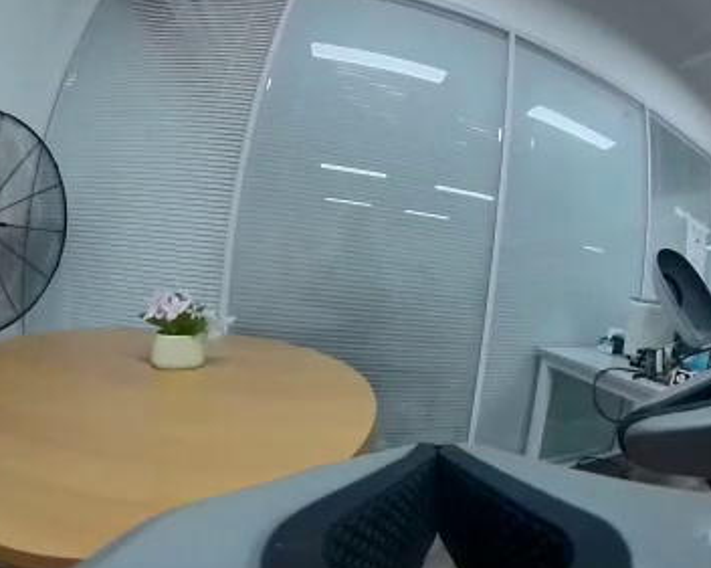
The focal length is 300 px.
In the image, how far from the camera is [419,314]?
1250 millimetres

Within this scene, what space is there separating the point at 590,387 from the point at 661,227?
3.902 ft

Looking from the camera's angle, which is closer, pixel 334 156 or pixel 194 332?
pixel 194 332

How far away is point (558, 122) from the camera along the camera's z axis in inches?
49.70

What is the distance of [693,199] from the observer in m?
1.353

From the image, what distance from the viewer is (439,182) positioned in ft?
4.057

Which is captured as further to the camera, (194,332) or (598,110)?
(598,110)

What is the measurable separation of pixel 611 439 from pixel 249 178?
2.438 metres

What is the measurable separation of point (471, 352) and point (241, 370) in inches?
37.94

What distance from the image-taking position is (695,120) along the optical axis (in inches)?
52.72

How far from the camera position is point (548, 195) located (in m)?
1.268

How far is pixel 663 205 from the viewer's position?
4.354 feet

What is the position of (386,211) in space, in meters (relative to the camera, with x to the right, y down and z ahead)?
(0.122, -0.299, 1.229)

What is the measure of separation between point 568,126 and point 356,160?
3.821 feet

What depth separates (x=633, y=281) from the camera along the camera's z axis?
131.6 cm

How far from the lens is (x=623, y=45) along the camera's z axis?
1.282m

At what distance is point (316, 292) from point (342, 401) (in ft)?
2.152

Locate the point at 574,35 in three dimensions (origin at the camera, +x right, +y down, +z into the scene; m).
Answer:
(1.244, -1.598, 1.261)

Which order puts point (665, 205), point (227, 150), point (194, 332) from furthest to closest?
point (665, 205) > point (227, 150) > point (194, 332)

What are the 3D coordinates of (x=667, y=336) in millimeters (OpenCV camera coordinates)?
(1258, 215, 822)

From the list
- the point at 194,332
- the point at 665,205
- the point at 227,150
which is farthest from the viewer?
the point at 665,205

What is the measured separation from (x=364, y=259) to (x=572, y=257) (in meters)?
1.058

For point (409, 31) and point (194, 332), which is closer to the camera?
point (194, 332)
